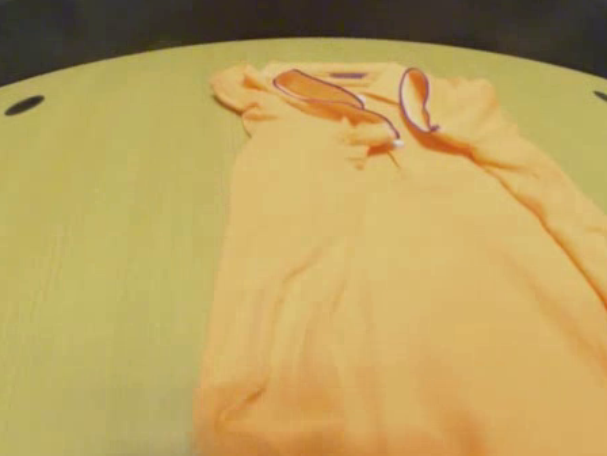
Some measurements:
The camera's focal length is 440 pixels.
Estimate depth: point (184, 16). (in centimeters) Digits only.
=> 60.7
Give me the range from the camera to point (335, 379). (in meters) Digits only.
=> 0.181
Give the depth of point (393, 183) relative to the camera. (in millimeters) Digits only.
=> 306
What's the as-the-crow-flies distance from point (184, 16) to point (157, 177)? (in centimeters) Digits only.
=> 45.6
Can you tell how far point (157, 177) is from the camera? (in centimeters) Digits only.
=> 32.1
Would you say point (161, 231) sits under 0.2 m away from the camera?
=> No.
